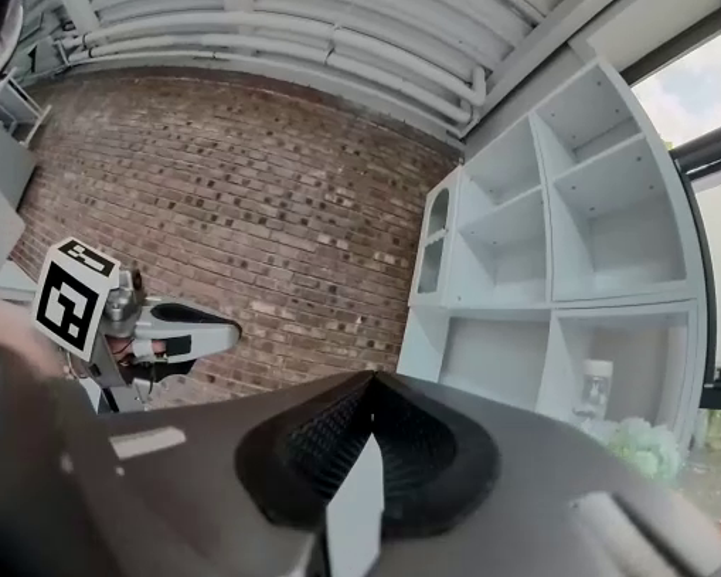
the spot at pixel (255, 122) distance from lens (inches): 37.5
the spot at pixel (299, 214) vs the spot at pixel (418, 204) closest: spot at pixel (299, 214)
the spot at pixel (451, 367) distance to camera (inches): 37.7
